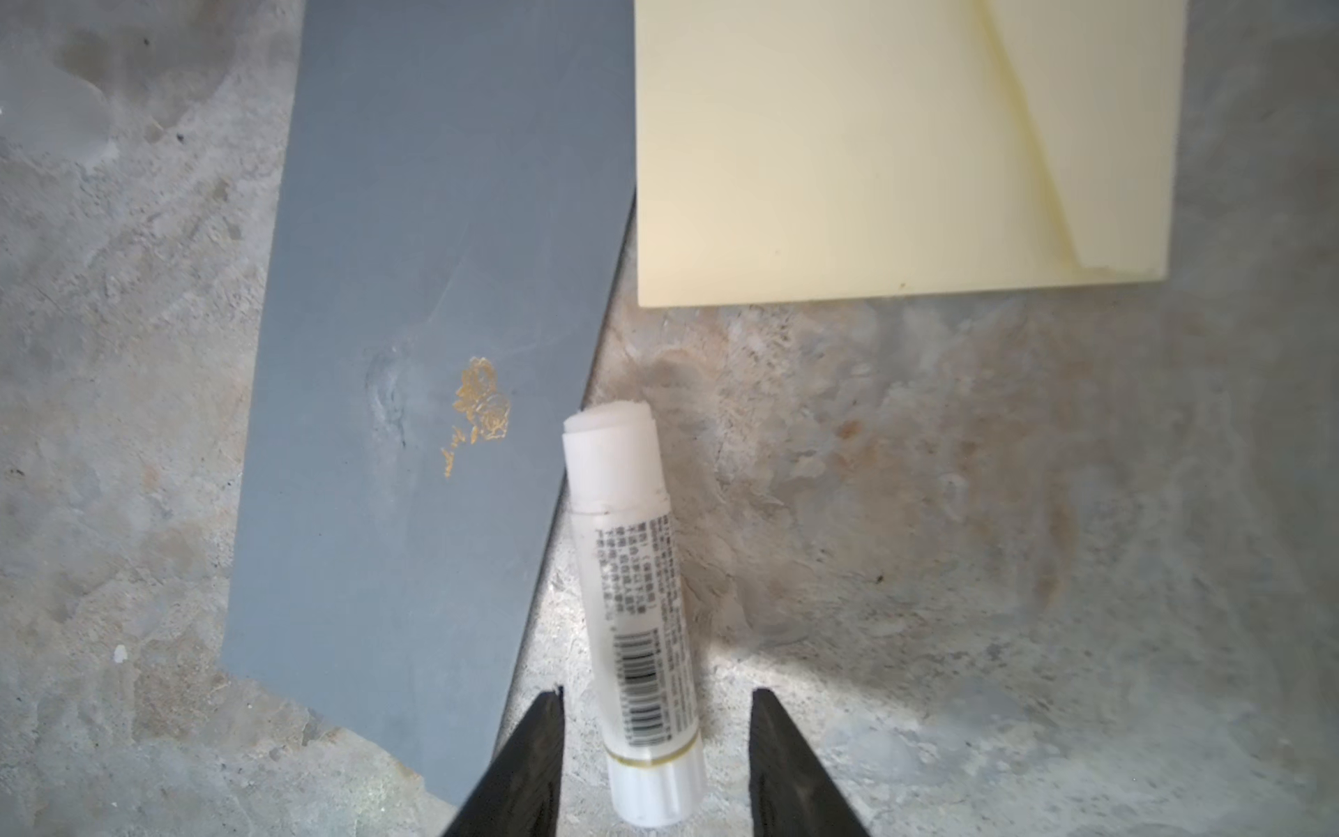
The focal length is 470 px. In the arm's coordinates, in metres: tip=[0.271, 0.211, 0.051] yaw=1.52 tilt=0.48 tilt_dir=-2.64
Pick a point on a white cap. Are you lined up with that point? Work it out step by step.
White cap: at (657, 792)
Where the gripper would land: (659, 676)
Offset right in the picture ≈ -0.001 m
Offset up in the picture ≈ -0.027 m
Picture right, in the arm's axes = (cos(yaw), sin(yaw)) = (cos(1.52), sin(1.52)) = (0.051, 0.999)
Picture up, in the arm's axes = (-sin(yaw), cos(yaw)) = (-0.999, 0.051)
Move = offset right * picture right + offset up * picture up = -0.001 * (0.051, 0.999) + (-0.027) * (-0.999, 0.051) = (0.027, -0.002) m
New position = tip + move = (0.271, 0.211) + (0.027, -0.002) = (0.298, 0.209) m
Distance to move = sqrt(0.027^2 + (-0.002)^2) = 0.027 m
Lined up (within 0.02 m)? 0.027 >= 0.02, so no
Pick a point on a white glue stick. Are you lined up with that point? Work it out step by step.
White glue stick: at (616, 478)
Where the gripper would land: (659, 676)
Offset right in the picture ≈ -0.010 m
Offset up in the picture ≈ 0.044 m
Picture right, in the arm's axes = (cos(yaw), sin(yaw)) = (cos(1.52), sin(1.52)) = (0.051, 0.999)
Picture up, in the arm's axes = (-sin(yaw), cos(yaw)) = (-0.999, 0.051)
Move = offset right * picture right + offset up * picture up = -0.010 * (0.051, 0.999) + 0.044 * (-0.999, 0.051) = (-0.044, -0.008) m
New position = tip + move = (0.271, 0.211) + (-0.044, -0.008) = (0.227, 0.203) m
Distance to move = sqrt((-0.044)^2 + (-0.008)^2) = 0.045 m
Lined up (within 0.02 m)? 0.045 >= 0.02, so no
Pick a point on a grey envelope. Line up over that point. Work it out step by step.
Grey envelope: at (457, 190)
Where the gripper would land: (659, 676)
Offset right in the picture ≈ -0.062 m
Offset up in the picture ≈ 0.117 m
Picture right, in the arm's axes = (cos(yaw), sin(yaw)) = (cos(1.52), sin(1.52)) = (0.051, 0.999)
Picture up, in the arm's axes = (-sin(yaw), cos(yaw)) = (-0.999, 0.051)
Move = offset right * picture right + offset up * picture up = -0.062 * (0.051, 0.999) + 0.117 * (-0.999, 0.051) = (-0.120, -0.056) m
New position = tip + move = (0.271, 0.211) + (-0.120, -0.056) = (0.151, 0.155) m
Distance to move = sqrt((-0.120)^2 + (-0.056)^2) = 0.132 m
Lined up before the move (within 0.02 m)? 0.132 >= 0.02, so no
